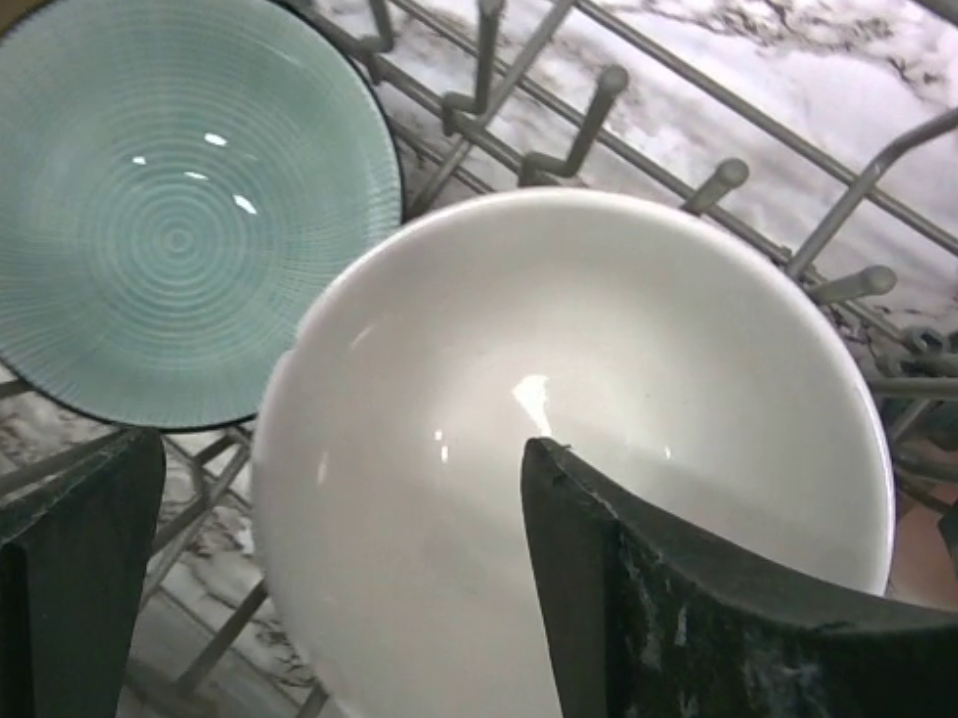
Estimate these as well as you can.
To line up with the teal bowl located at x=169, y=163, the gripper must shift left.
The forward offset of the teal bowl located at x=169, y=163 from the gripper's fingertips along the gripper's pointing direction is 96 mm.
